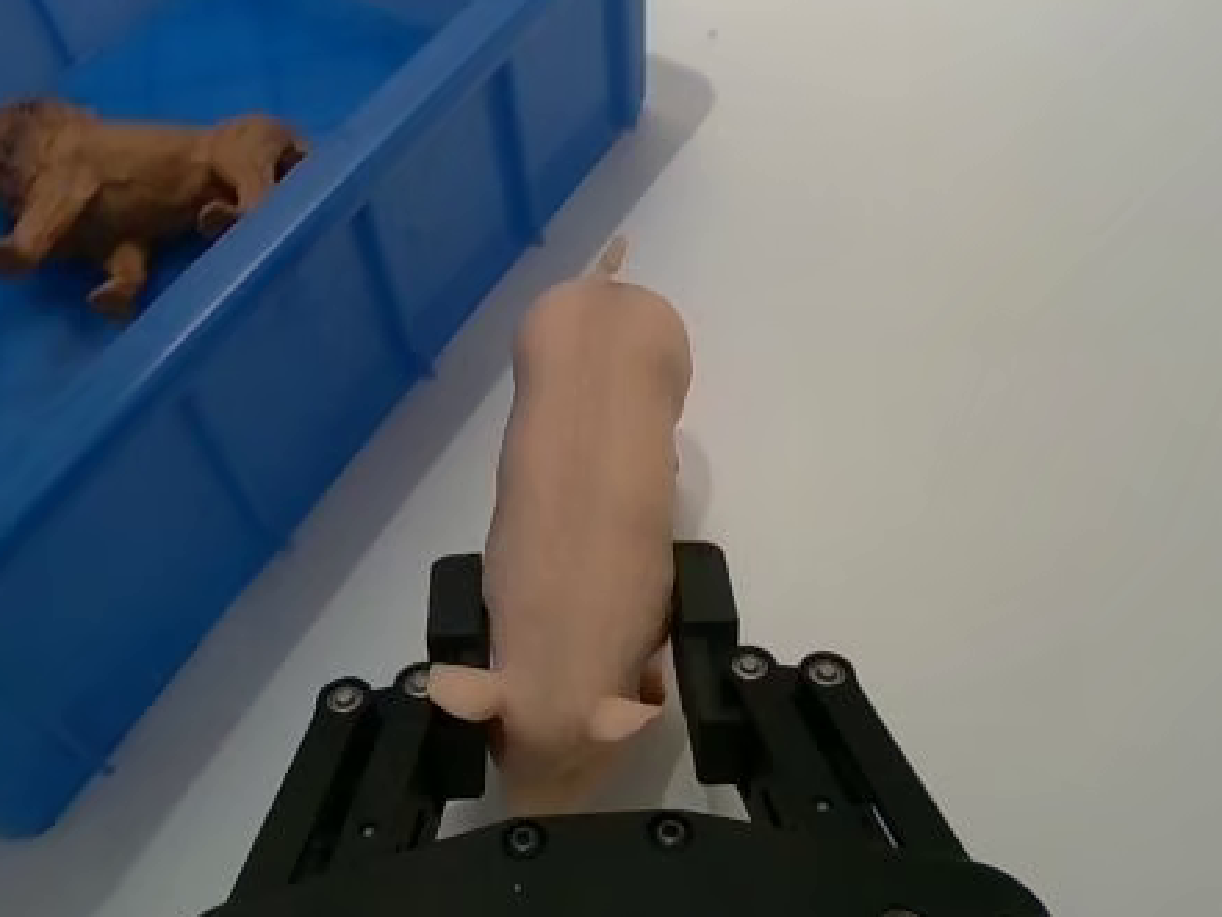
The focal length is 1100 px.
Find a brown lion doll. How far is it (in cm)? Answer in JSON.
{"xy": [120, 178], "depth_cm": 25.1}
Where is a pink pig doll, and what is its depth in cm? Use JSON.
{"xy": [597, 447], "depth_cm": 16.6}
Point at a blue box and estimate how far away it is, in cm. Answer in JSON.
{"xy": [358, 308], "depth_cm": 20.5}
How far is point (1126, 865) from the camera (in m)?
0.167
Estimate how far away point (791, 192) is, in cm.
27.0
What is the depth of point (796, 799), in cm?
12.6
